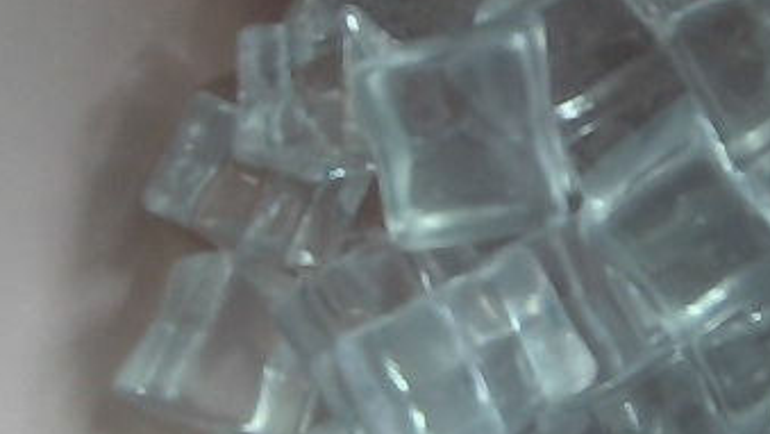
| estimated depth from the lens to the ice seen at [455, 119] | 133 mm |
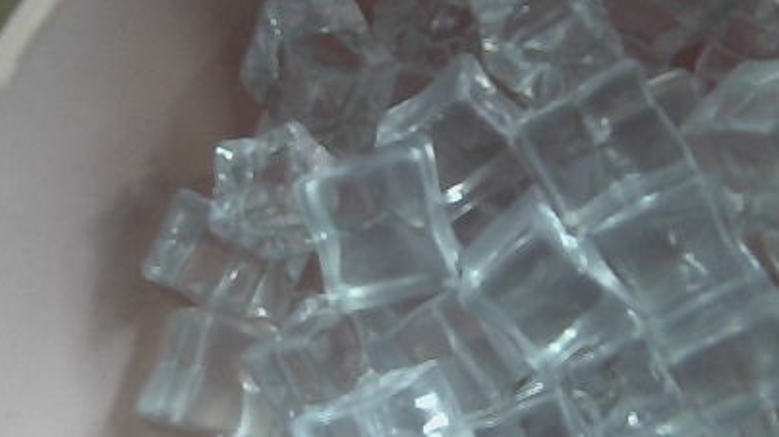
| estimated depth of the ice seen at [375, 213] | 154 mm |
